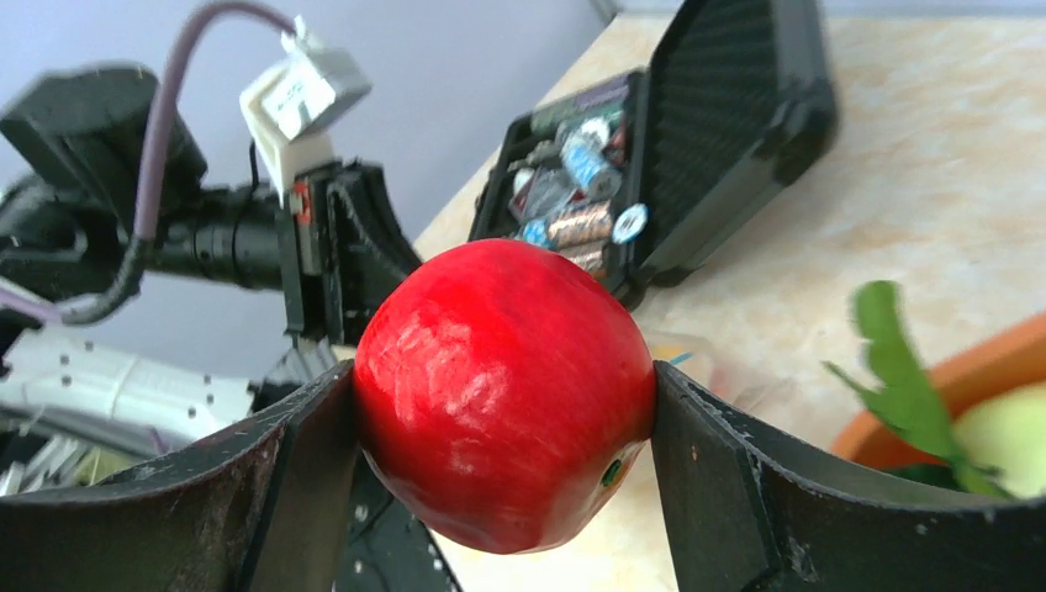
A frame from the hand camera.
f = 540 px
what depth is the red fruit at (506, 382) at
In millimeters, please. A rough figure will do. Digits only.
109
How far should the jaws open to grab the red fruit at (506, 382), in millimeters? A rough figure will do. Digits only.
71
